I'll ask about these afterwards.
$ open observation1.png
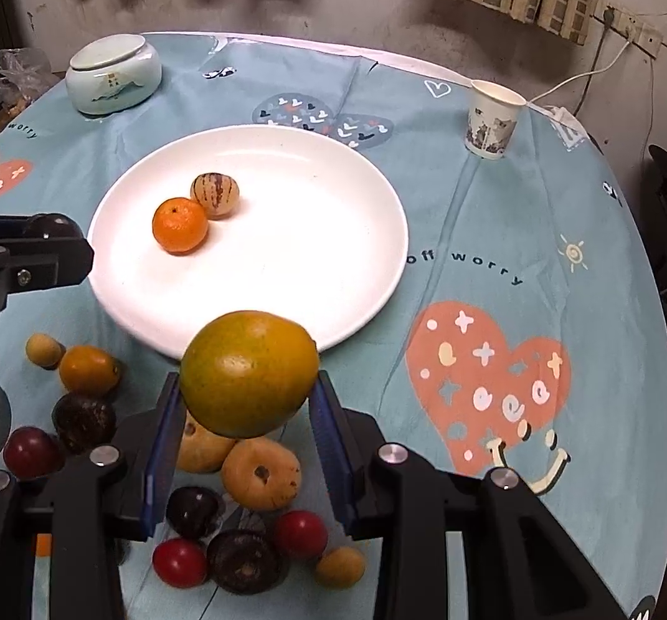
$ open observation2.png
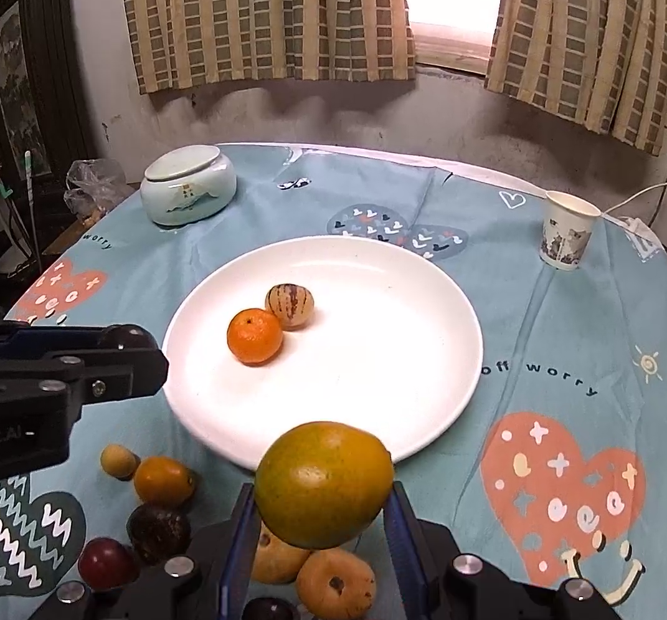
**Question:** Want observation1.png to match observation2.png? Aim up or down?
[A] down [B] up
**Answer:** [B]

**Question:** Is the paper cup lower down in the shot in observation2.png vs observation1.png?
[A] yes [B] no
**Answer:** [A]

